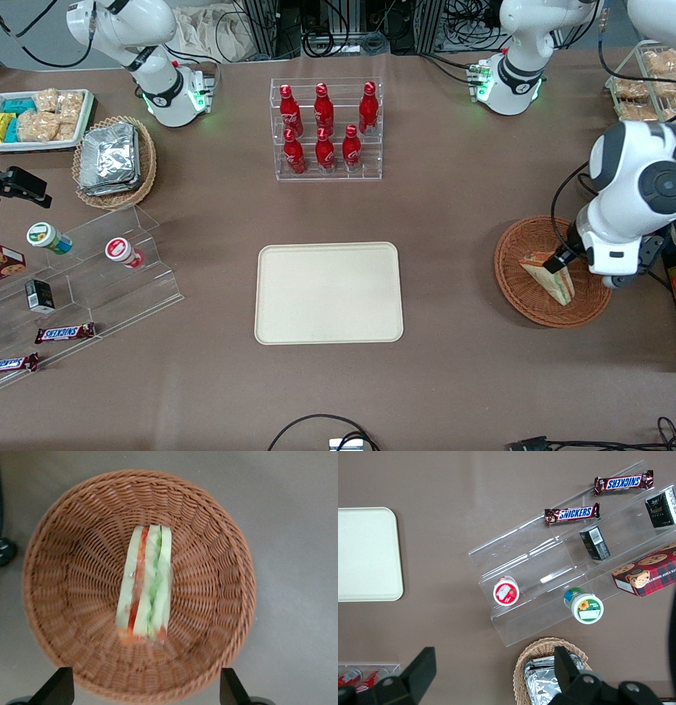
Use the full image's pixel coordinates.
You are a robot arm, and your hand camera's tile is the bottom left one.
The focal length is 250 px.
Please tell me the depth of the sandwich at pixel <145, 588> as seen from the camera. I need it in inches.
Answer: Around 10.2 inches
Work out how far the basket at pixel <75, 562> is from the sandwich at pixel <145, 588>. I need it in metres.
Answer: Around 0.149 metres
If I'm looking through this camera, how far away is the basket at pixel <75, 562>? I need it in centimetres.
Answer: Around 35.6 centimetres
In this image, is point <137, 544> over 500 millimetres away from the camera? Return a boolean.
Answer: False
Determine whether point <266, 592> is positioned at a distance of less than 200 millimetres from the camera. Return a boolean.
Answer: False
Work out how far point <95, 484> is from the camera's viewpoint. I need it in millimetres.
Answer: Around 299 millimetres
